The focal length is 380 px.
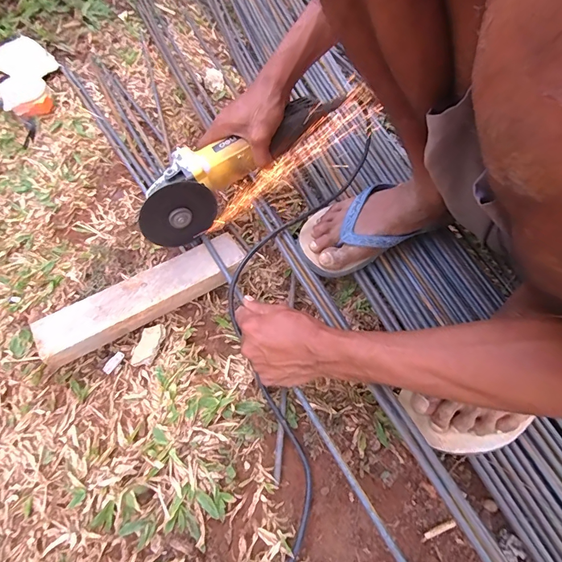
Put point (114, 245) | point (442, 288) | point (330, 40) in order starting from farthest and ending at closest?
point (114, 245) > point (442, 288) > point (330, 40)

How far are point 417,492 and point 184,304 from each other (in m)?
0.363

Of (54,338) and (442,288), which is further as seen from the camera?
(442,288)

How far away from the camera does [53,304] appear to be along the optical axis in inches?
20.83

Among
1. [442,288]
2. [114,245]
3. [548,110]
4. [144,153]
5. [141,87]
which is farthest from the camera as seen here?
[141,87]

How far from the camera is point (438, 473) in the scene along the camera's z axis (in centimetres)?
35.3

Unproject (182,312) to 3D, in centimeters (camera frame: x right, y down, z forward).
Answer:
(-13.6, 4.3, 51.7)

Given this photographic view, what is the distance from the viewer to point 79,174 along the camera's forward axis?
62.9 centimetres

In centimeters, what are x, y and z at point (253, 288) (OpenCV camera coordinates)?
(-3.9, 1.0, 53.6)

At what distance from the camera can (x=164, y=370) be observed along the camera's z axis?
46.7 cm

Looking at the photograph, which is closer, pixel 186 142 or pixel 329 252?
pixel 329 252

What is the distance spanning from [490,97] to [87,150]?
690mm

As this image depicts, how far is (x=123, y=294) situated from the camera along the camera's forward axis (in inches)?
19.16

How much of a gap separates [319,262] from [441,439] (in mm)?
251

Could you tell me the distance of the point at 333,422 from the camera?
17.60 inches

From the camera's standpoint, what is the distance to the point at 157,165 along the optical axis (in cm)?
64.1

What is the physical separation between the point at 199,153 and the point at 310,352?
29.9cm

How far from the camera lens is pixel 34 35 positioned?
0.761m

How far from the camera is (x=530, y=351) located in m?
0.278

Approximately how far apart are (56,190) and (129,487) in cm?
47.1

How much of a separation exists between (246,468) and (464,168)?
0.387 metres

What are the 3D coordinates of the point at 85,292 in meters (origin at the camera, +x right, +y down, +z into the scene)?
(-0.281, 0.017, 0.537)

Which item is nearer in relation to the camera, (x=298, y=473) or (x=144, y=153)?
(x=298, y=473)
